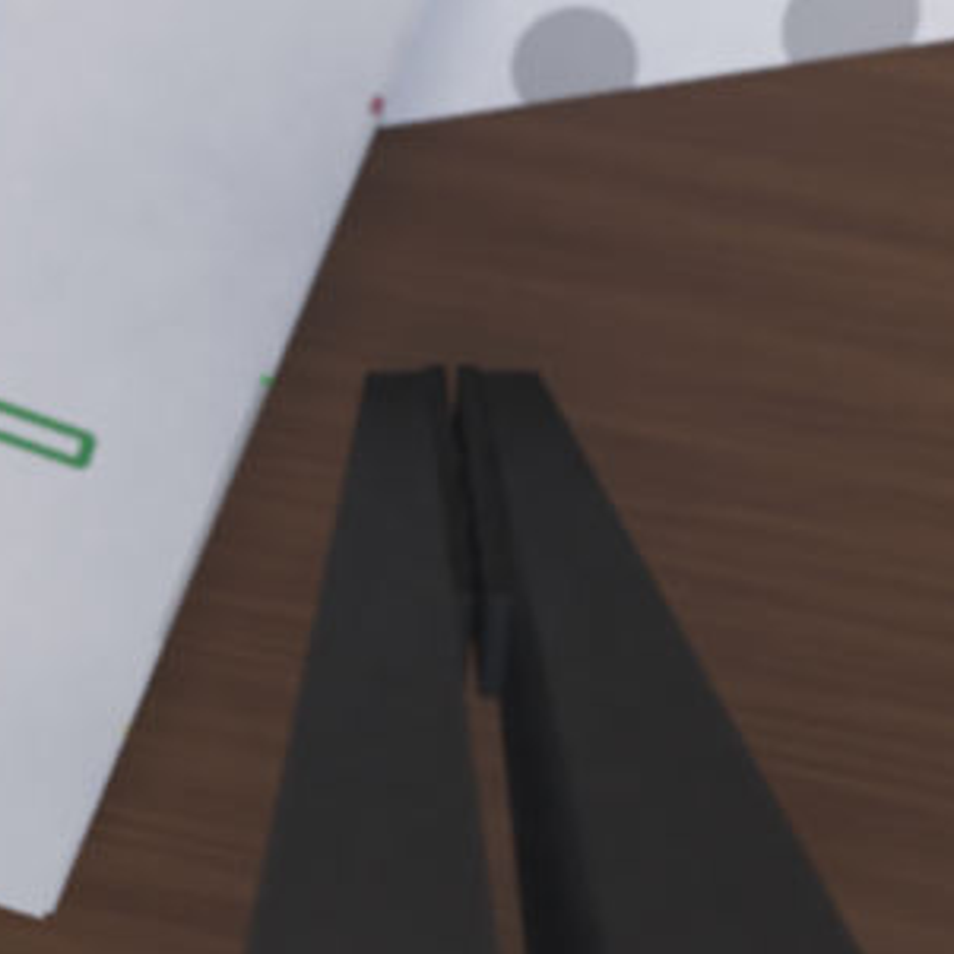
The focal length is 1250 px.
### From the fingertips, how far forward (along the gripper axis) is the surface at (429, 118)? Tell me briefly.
The approach depth from the fingertips to the surface at (429, 118) is about 0.014 meters.

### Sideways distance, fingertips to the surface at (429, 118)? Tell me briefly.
The TCP must translate sideways to align with the surface at (429, 118), by 0.002 meters left.

